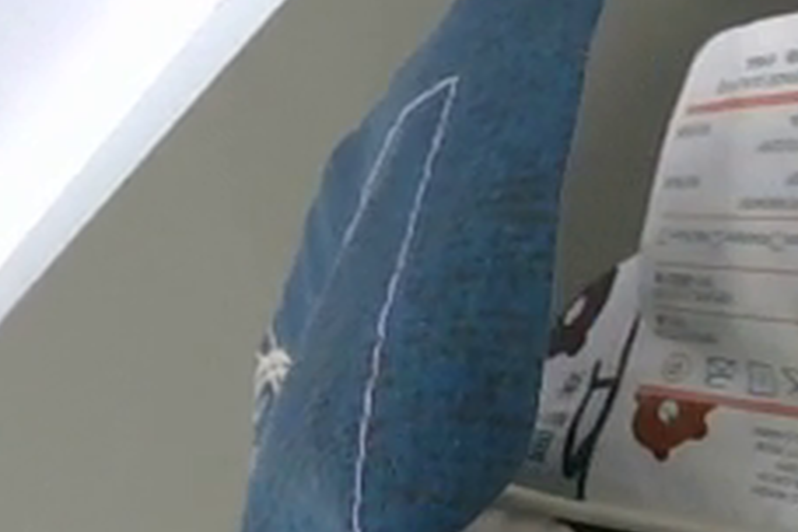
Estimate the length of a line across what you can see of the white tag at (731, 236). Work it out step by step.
True size ≈ 6.9 cm
Opposite edges: (710, 523), (747, 27)
Size in the image = √((747 - 710)² + (523 - 27)²) = 497 px
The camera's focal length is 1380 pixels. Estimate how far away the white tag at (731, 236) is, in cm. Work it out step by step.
Distance = focal length · true size / size in the image = 1380 · 6.9 / 497 = 19.2 cm
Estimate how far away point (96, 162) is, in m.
0.423
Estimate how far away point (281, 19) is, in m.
0.349
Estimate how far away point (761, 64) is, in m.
0.187
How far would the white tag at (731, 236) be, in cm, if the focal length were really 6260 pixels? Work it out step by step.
Distance = focal length · true size / size in the image = 6260 · 6.9 / 497 = 86.9 cm
